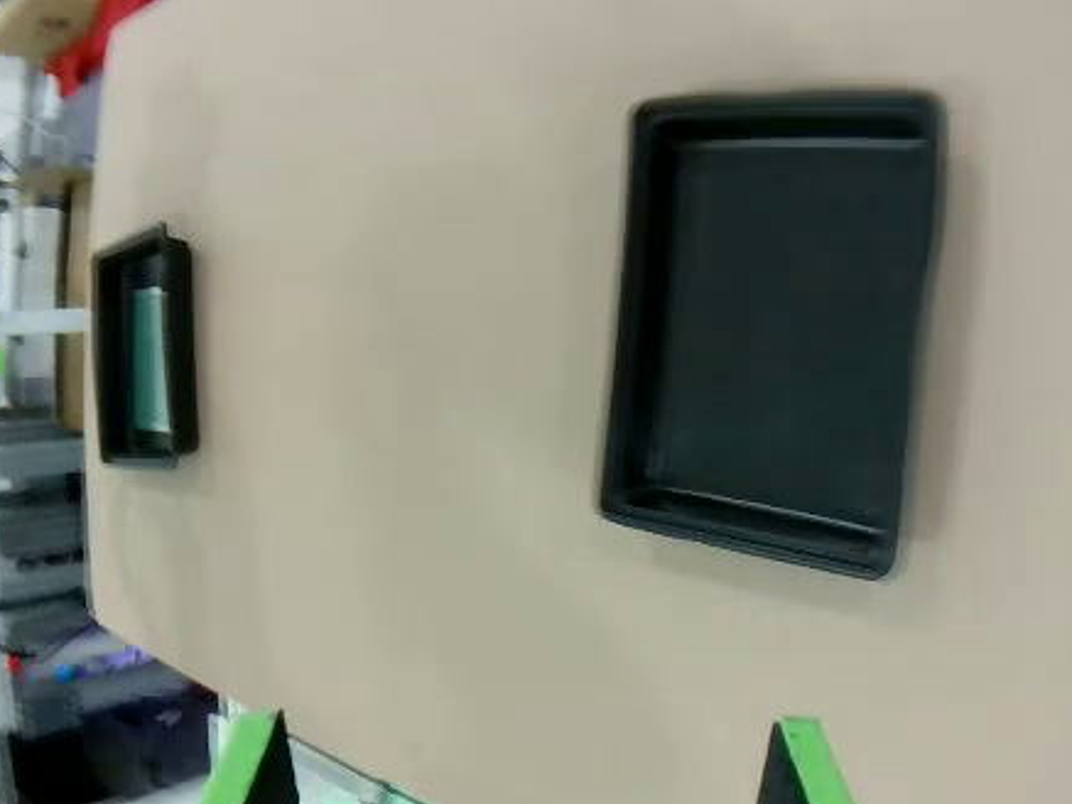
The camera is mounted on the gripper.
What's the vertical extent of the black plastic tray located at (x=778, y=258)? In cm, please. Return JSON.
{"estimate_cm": 3.0}
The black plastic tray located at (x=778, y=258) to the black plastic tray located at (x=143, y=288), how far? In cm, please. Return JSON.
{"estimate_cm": 53.8}
